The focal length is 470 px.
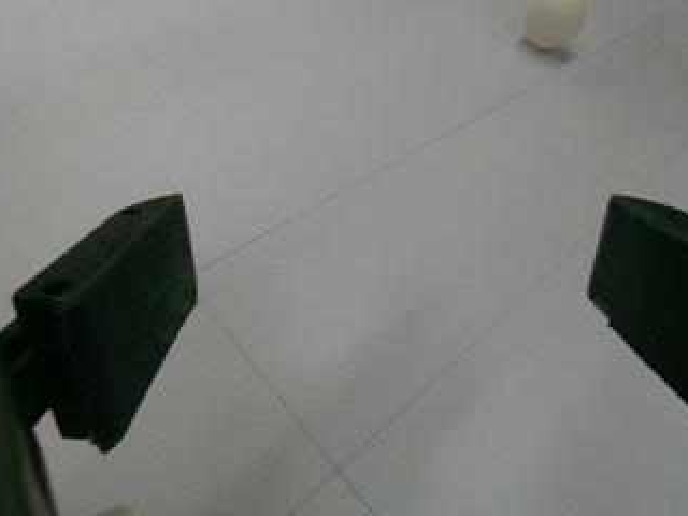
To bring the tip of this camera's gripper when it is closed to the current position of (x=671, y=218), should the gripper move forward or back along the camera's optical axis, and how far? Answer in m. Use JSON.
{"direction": "back", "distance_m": 0.043}

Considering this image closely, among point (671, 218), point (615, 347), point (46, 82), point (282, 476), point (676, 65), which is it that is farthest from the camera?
point (676, 65)

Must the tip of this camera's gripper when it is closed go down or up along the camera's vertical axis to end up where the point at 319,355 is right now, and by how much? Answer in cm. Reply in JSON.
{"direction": "down", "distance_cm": 3.8}

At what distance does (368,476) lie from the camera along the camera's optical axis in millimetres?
138

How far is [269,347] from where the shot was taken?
0.16 meters

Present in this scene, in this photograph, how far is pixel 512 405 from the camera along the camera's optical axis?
15.6 cm

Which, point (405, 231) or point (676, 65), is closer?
point (405, 231)

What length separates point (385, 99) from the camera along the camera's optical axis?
266 mm

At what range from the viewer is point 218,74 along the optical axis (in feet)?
0.87

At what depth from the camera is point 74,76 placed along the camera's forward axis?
249mm

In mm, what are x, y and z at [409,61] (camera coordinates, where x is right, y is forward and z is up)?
(42, 296, 126)

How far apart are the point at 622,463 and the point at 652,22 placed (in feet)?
1.28

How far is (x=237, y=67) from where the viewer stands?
0.890ft

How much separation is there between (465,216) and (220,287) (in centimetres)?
11.2

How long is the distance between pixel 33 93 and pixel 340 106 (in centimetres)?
15.4

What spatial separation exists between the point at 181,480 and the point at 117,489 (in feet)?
0.06

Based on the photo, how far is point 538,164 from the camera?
24.3 cm

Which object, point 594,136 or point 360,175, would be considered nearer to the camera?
point 360,175

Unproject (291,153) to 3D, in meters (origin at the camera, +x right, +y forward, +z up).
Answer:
(-0.025, 0.228, 0.051)

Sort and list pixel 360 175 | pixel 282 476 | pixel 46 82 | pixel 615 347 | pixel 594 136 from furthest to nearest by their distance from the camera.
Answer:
pixel 594 136, pixel 46 82, pixel 360 175, pixel 615 347, pixel 282 476

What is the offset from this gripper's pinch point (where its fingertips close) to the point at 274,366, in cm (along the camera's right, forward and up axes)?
(-3.2, 5.0, -4.1)

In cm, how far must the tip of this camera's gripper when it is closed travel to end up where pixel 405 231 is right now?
9.7

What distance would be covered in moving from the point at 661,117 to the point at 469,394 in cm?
24.6

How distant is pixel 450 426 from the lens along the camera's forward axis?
0.15 metres

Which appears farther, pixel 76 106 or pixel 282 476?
pixel 76 106

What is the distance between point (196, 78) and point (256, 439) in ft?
0.66

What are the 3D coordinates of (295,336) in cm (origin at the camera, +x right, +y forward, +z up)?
(-1.7, 16.5, -2.8)
